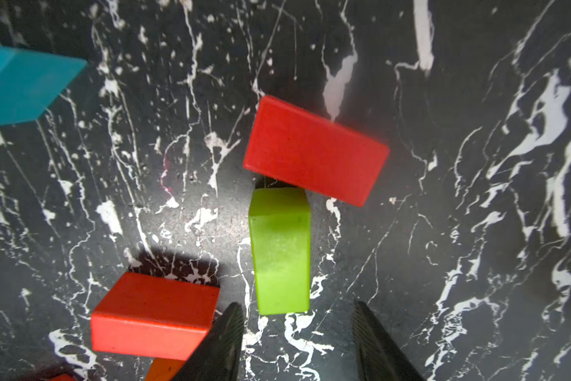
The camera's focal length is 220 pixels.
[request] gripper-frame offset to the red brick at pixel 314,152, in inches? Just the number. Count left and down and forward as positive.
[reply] (-0.2, -2.4, +1.0)
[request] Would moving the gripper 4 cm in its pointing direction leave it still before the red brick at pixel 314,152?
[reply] Nope
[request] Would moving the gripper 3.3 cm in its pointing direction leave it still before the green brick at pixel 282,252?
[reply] Nope
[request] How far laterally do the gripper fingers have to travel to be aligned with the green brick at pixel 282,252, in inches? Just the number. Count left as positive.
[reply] +0.4
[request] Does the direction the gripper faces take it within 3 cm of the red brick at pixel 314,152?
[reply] Nope
